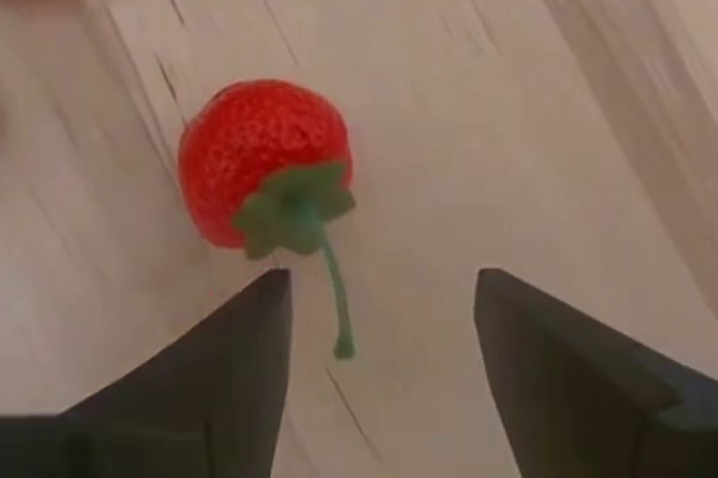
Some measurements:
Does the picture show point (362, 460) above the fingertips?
No.
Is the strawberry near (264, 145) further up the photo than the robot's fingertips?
Yes.
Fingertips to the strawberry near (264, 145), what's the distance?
Approximately 3.9 cm.
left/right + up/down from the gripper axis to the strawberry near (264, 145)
2.6 cm to the left, then 2.2 cm up.
